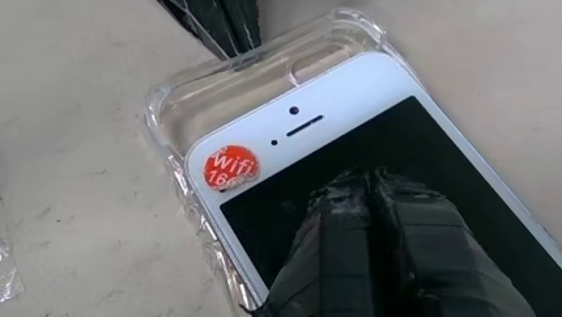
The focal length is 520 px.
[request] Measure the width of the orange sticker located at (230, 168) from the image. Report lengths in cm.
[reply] about 1.2 cm
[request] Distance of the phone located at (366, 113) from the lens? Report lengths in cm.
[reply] about 11.9 cm
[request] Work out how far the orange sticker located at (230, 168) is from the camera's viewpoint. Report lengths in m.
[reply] about 0.113 m
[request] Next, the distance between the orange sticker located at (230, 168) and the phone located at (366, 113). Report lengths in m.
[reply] about 0.033 m
